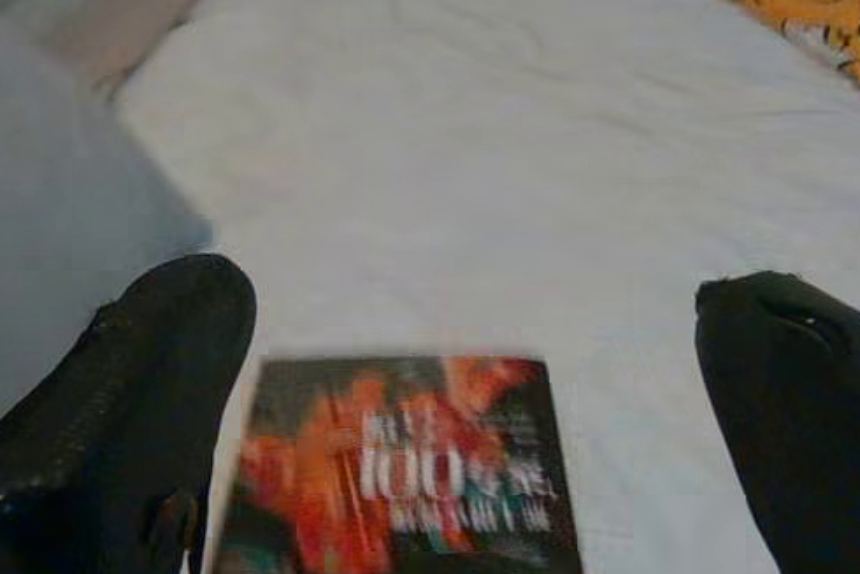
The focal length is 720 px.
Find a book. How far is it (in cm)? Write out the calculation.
Location: (401, 515)
Endpoints: (227, 509), (573, 509)
Apparent span = 573 - 227 = 346 px
Actual span ~ 14.5 cm
Distance = focal length * actual span / apparent span = 720 * 14.5 / 346 = 30.2 cm
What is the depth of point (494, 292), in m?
0.427
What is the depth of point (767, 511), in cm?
8.3
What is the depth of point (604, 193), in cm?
52.9
